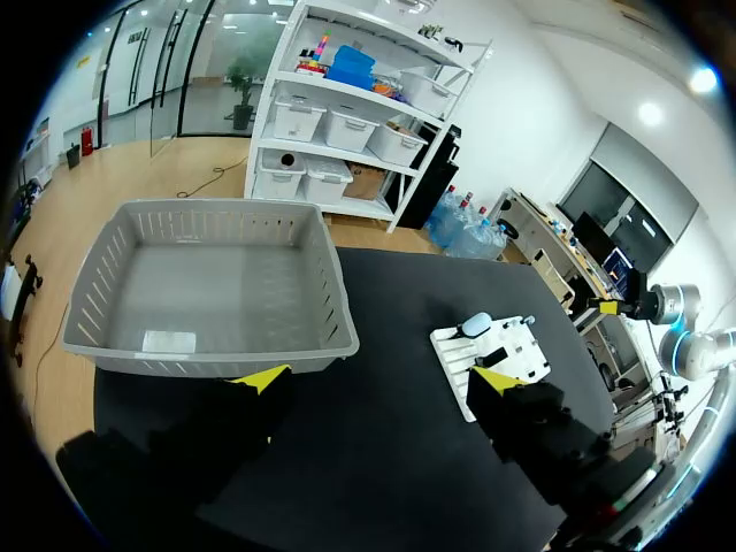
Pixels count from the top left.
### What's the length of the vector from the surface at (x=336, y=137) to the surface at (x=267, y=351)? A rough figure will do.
1357 millimeters.

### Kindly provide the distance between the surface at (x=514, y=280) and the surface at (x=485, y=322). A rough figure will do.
373 millimeters.

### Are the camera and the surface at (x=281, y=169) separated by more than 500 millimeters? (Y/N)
Y.

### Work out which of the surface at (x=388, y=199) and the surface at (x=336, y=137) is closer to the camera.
The surface at (x=336, y=137).

